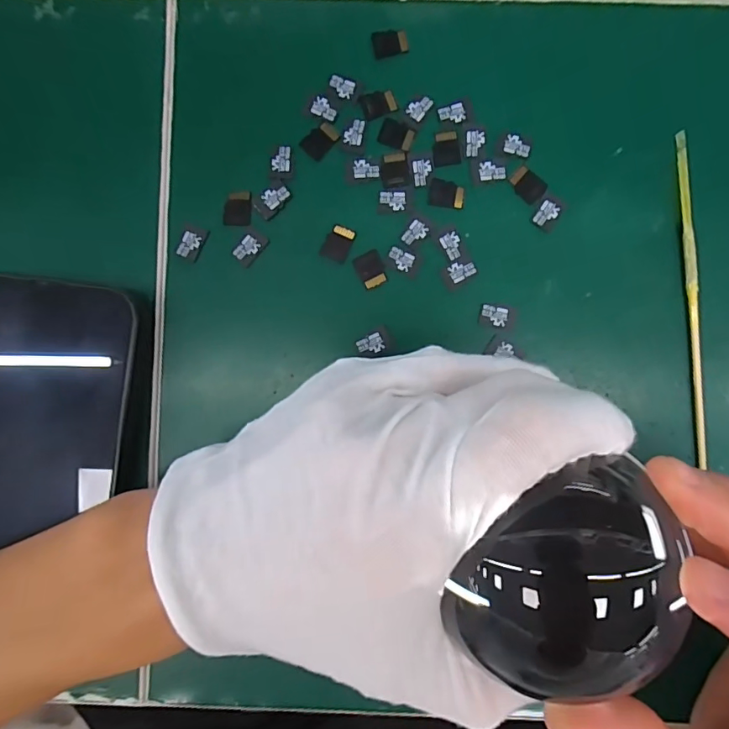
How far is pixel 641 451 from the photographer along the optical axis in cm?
19.7

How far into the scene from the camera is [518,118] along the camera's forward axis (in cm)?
20.3

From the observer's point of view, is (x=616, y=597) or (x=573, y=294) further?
(x=573, y=294)

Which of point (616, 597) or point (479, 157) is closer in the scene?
point (616, 597)

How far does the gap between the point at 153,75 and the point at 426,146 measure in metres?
0.123

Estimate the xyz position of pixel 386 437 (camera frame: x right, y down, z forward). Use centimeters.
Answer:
(0.6, 1.9, 12.6)

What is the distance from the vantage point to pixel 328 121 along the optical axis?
0.672 feet

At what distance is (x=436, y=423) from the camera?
5.11 inches

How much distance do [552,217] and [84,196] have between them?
0.210 m

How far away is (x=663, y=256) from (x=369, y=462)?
16.4 centimetres

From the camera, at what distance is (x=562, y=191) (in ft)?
0.664

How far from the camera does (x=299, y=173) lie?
20.5cm

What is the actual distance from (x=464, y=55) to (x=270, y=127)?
0.089 meters

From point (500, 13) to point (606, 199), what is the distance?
0.303ft

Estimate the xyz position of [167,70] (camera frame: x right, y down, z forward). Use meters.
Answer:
(-0.086, -0.128, 0.207)

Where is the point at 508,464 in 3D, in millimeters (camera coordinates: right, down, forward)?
(35, 24, 115)

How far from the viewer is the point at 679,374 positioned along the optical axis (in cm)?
20.0

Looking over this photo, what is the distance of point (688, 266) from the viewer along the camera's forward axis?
200 mm

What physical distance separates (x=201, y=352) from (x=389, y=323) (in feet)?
0.264

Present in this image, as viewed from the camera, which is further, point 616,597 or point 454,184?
point 454,184

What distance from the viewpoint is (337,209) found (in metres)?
0.204
